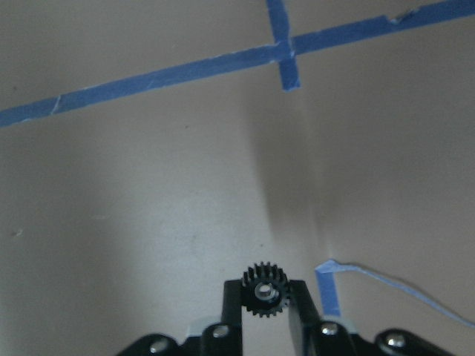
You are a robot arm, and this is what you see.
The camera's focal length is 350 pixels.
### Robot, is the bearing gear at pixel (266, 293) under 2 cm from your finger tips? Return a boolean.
true

